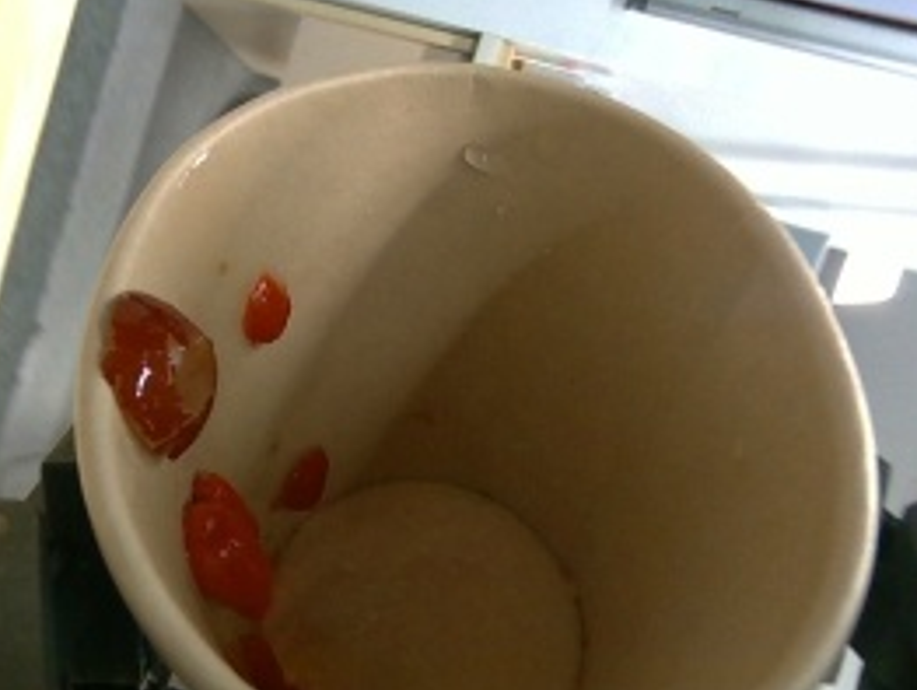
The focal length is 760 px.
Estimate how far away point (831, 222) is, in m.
1.661
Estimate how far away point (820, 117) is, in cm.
131.0
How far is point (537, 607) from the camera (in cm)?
14.8
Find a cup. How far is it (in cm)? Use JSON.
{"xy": [558, 292], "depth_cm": 12.7}
